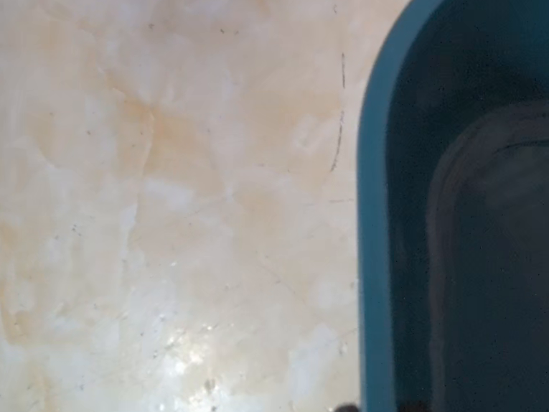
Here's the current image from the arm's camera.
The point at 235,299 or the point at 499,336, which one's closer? the point at 499,336
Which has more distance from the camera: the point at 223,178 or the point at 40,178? the point at 40,178
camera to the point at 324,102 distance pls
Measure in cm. 19.3 cm
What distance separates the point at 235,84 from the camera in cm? 21.3 cm
